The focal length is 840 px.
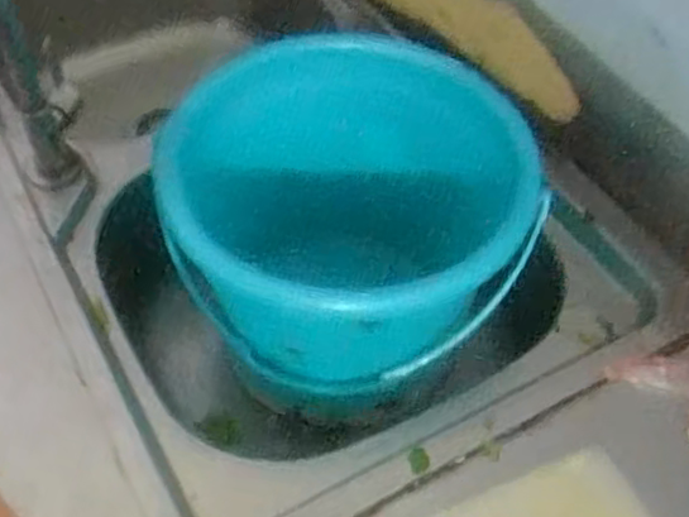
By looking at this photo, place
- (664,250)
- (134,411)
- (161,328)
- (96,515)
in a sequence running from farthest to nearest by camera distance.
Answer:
(161,328) → (664,250) → (134,411) → (96,515)

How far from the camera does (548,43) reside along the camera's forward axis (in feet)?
2.397

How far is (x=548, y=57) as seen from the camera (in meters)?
0.739

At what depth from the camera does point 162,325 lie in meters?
0.776

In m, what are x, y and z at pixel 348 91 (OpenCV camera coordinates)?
(0.003, -0.149, 0.747)

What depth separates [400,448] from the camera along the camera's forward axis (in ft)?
1.886

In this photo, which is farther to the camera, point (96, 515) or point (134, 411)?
point (134, 411)

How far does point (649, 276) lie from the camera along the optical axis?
2.164 ft

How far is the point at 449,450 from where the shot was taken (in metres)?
0.562

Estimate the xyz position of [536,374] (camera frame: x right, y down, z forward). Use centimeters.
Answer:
(14.2, 8.6, 62.8)

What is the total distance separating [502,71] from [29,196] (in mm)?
439

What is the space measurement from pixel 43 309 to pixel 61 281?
0.031 metres

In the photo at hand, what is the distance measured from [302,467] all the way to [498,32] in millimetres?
428

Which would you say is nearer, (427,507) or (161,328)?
(427,507)

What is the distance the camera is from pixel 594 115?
71.2 cm

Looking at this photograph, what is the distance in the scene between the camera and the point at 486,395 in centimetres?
60.8

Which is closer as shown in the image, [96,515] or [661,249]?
[96,515]

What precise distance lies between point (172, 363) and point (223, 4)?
516mm

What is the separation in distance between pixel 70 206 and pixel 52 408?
200mm

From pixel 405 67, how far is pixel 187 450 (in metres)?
0.363

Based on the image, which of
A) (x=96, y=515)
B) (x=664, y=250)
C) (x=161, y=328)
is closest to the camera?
(x=96, y=515)

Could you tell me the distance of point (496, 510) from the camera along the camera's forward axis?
528 millimetres

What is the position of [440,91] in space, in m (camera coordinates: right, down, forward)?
(0.083, -0.145, 0.728)
